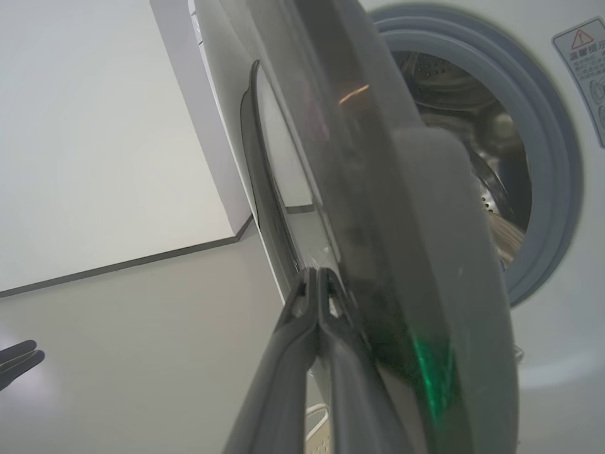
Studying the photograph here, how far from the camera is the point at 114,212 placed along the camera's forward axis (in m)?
1.92

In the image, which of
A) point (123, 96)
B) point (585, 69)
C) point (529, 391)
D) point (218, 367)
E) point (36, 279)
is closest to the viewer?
point (585, 69)

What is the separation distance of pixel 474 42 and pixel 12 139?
2395 mm

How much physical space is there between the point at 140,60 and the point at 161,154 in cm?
46.0

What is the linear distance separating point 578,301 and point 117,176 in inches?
82.63

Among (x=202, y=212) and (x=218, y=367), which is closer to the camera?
(x=218, y=367)

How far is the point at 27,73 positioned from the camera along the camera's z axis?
165.1 cm

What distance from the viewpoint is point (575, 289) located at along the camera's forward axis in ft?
0.79

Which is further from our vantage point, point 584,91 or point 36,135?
point 36,135

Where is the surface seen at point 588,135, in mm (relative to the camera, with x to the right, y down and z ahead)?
(193, -62, 204)

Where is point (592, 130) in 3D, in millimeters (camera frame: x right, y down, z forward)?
(193, -65, 201)

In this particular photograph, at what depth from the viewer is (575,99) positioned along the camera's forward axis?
0.20m

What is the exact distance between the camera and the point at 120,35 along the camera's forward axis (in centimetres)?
155.7

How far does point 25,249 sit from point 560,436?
2514mm

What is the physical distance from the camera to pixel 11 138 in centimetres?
177.5

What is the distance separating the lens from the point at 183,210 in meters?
1.90

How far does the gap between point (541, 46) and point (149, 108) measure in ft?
6.03

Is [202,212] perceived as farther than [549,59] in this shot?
Yes

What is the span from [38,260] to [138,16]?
1.51 m

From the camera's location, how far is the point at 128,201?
189.3 centimetres

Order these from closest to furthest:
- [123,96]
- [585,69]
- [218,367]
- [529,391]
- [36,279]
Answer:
1. [585,69]
2. [529,391]
3. [218,367]
4. [123,96]
5. [36,279]

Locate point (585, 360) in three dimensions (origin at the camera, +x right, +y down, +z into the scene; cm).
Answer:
(24.1, 11.3, 24.3)

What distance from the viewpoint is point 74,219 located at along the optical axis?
6.345ft
